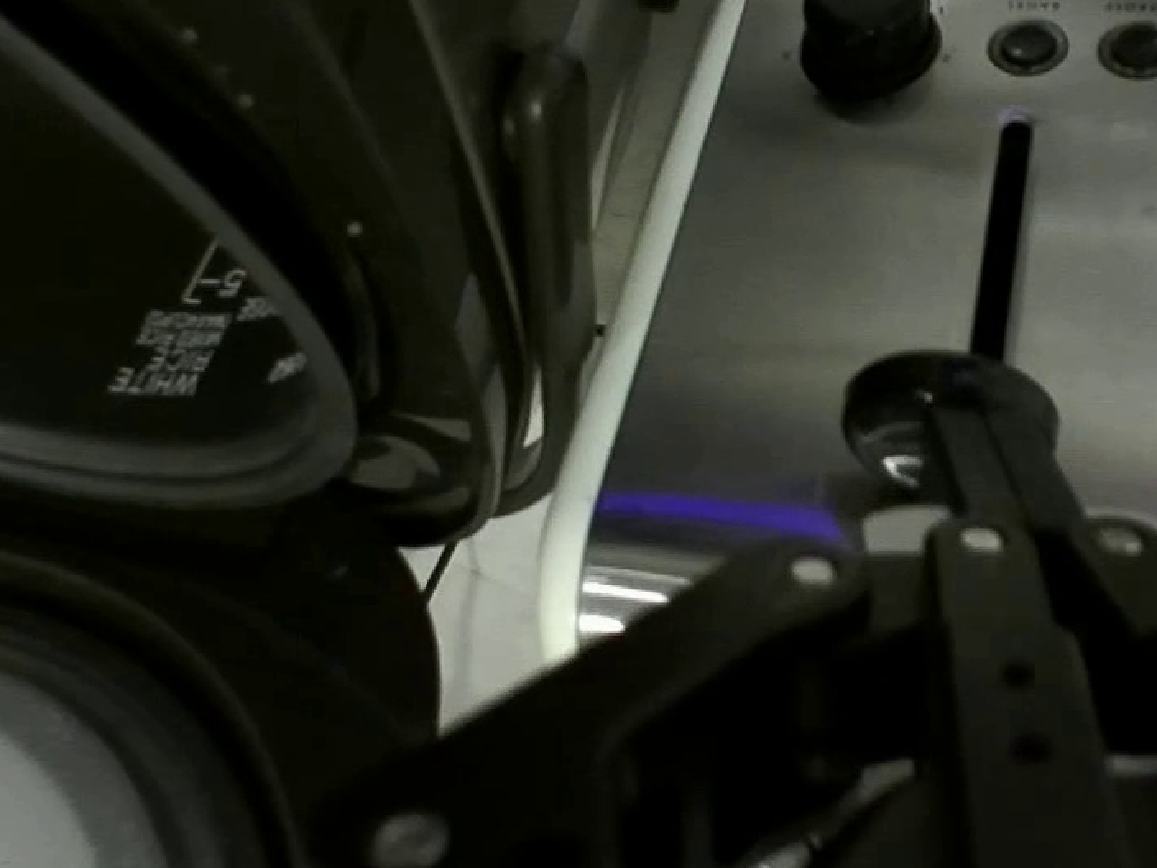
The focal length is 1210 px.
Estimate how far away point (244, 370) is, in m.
0.255
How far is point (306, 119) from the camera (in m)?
0.146
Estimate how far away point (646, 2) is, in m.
0.263
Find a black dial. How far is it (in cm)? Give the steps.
Location: (873, 40)
Edge pixels: (802, 44), (931, 12)
Apparent span = sqrt((931 - 802)**2 + (44 - 12)**2) = 133 px
Actual span ~ 2.8 cm
Depth = focal length * actual span / apparent span = 1210 * 2.8 / 133 = 25.5 cm
